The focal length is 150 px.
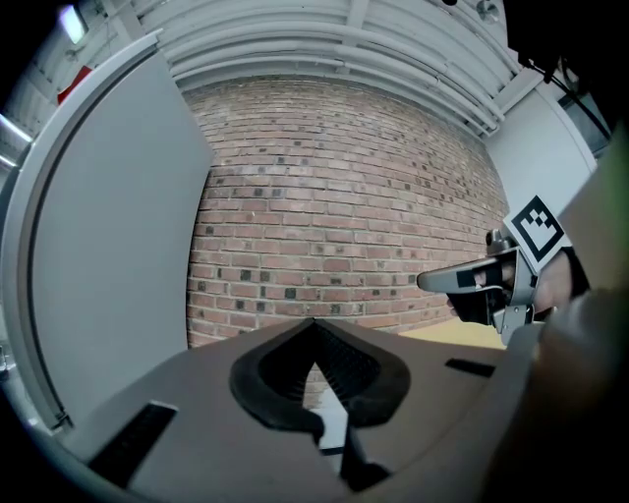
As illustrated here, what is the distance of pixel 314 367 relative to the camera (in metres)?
0.51

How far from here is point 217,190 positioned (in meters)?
0.58

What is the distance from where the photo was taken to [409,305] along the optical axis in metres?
0.58

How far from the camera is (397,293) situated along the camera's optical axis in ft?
1.92

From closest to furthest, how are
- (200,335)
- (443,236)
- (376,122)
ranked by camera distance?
(200,335) < (443,236) < (376,122)

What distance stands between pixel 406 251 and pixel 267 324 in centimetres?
67.4

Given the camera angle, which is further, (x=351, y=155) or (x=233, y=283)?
(x=351, y=155)

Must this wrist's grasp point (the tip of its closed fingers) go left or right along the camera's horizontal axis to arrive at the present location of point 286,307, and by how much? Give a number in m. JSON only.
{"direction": "left", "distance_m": 0.108}

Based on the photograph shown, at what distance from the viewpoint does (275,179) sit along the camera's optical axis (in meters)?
0.61

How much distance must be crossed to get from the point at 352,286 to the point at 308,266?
19.5 cm

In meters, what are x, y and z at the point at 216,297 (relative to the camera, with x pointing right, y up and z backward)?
(-0.384, -0.194, -0.517)

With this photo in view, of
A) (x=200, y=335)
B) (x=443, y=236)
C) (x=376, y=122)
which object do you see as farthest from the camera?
(x=376, y=122)

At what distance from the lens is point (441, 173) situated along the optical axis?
73.0 cm

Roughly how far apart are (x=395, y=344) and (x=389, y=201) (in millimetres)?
722

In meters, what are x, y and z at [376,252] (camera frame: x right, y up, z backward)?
(0.273, -0.018, -0.602)

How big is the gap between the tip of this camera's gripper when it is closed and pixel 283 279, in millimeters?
463

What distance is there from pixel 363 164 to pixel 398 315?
2.427 ft

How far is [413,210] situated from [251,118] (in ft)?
3.40

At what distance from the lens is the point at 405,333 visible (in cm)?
54.2

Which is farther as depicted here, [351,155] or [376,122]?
[376,122]

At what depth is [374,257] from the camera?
59.8 cm

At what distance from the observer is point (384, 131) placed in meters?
0.73

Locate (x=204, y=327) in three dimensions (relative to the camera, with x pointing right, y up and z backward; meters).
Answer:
(-0.447, -0.328, -0.491)

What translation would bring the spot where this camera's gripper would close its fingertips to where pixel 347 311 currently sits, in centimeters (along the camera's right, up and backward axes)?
(13.0, -19.9, -44.6)

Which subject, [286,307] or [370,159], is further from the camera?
[370,159]

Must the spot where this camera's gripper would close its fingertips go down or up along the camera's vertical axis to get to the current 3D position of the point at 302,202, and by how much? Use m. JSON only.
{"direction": "up", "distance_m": 0.246}

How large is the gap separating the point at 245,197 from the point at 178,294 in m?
0.46
